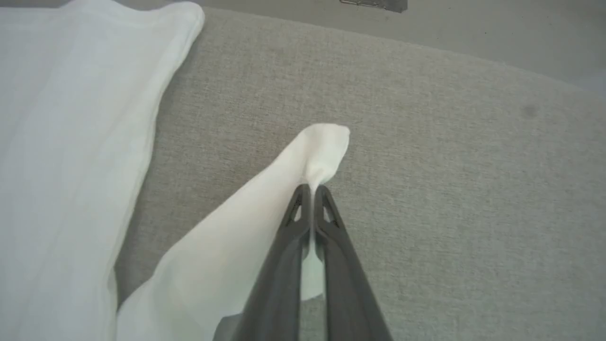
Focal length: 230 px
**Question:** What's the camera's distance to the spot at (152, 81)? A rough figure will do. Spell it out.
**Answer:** fourteen centimetres

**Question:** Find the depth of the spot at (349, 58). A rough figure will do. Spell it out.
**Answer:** seventeen centimetres

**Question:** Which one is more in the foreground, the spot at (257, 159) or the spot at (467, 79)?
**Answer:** the spot at (257, 159)

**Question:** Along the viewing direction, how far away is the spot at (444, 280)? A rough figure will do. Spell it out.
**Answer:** thirteen centimetres

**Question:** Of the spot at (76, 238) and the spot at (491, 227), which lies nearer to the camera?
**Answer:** the spot at (76, 238)

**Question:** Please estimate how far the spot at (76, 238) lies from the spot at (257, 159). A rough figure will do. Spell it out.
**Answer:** ten centimetres

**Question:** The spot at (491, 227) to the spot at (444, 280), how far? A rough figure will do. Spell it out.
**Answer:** five centimetres

